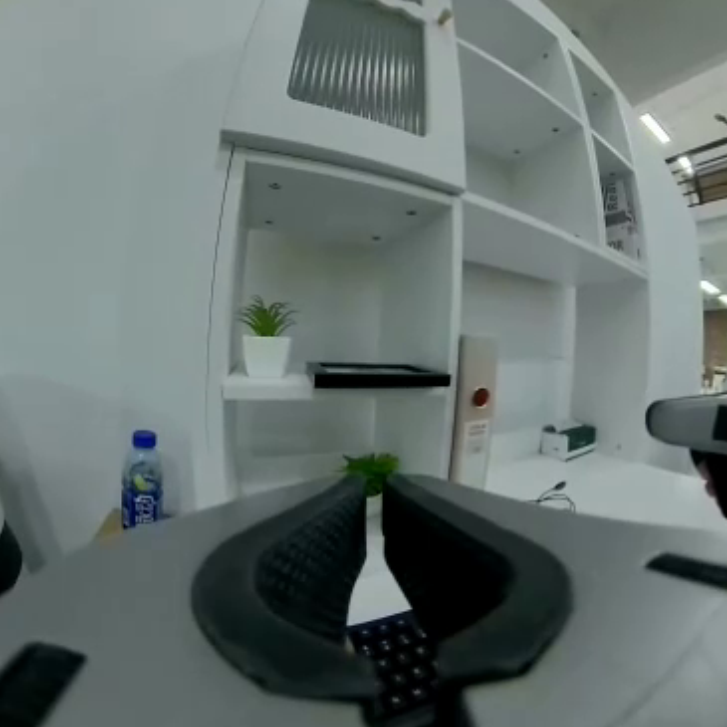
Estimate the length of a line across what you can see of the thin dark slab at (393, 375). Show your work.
Real span: about 15.0 cm
Edges: (311, 375), (449, 375)
Span in pixels = 449 - 311 = 138 px
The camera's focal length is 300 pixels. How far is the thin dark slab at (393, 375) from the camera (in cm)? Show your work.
Depth = focal length * real span / span in pixels = 300 * 15.0 / 138 = 32.6 cm
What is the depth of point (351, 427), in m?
0.606
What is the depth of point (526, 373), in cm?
80.7
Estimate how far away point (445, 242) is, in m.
0.384
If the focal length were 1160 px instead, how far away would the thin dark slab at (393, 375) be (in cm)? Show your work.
Depth = focal length * real span / span in pixels = 1160 * 15.0 / 138 = 126.1 cm
